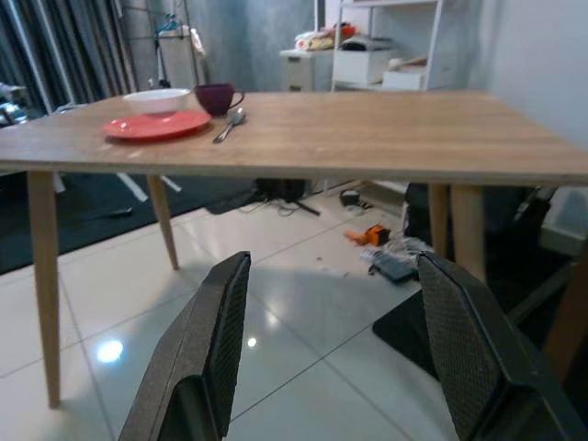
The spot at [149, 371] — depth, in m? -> Along the camera's viewing axis, the spot at [149, 371] is 0.069 metres out.
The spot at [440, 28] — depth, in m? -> Along the camera's viewing axis, the spot at [440, 28] is 1.325 metres out.
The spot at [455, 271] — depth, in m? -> Along the camera's viewing axis, the spot at [455, 271] is 0.093 metres out.
